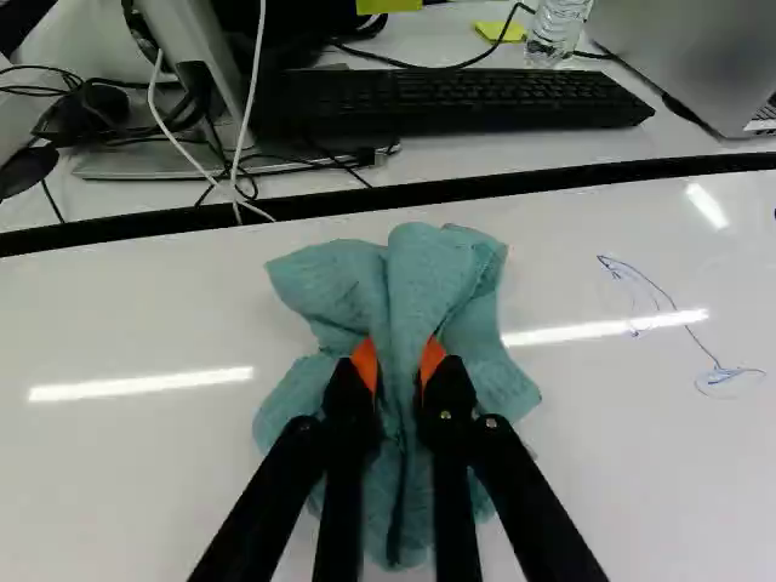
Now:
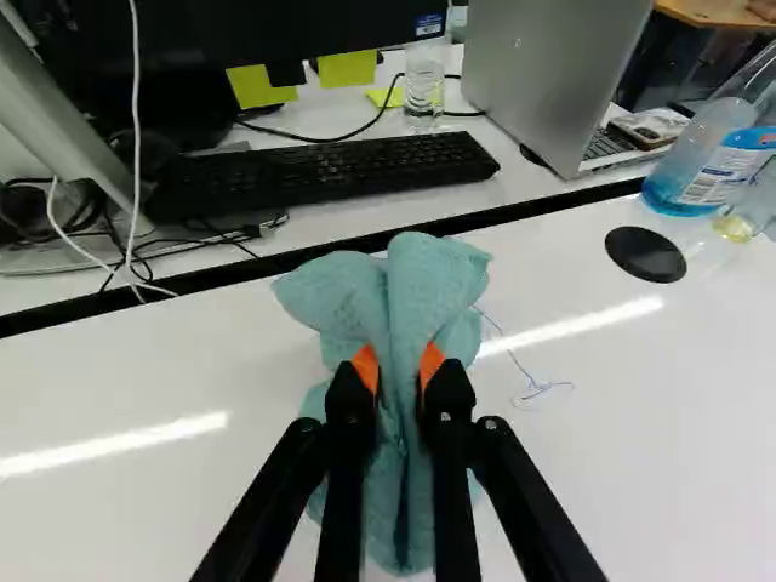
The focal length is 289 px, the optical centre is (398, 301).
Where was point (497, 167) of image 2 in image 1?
[651, 113]
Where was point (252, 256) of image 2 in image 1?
[365, 185]
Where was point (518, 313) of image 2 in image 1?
[688, 283]
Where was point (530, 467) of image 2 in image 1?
on the gripper
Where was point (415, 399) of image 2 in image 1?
moved
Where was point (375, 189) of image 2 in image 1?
[503, 124]
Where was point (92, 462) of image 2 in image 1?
[201, 391]
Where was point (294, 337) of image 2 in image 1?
hidden
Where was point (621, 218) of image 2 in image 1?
out of view
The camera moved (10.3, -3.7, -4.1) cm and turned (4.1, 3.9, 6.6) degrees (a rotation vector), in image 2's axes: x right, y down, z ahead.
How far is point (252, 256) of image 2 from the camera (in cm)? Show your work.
Same point in image 1: (365, 185)
Lens distortion: small
Corrected for the turn = (365, 185) rotated by (-4.1, -3.9, -6.6) degrees = (334, 213)
Shift in x = 334 − 252 = 82 px
Pixels from centre = 334 − 398 = -64 px
Depth = (focal length × move right − pixels from centre × move ahead) / shift = (289 × 10.3 − (-64) × (-4.1)) / 82 = (2976.7 − 262.4) / 82 = 2714.3 / 82 = 33.1 cm
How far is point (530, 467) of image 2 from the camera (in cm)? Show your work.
Same point in image 1: it moves with the camera, so can't triangulate
Depth ≈ 10.5 cm
